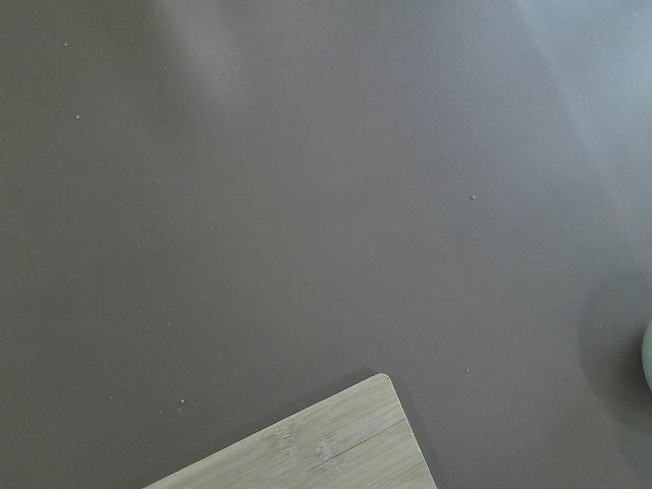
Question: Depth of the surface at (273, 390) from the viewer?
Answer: Roughly 329mm from the viewpoint.

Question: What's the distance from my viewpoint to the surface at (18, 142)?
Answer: Close to 321mm.

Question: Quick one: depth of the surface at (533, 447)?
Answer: Roughly 370mm.

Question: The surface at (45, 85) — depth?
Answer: 334mm.

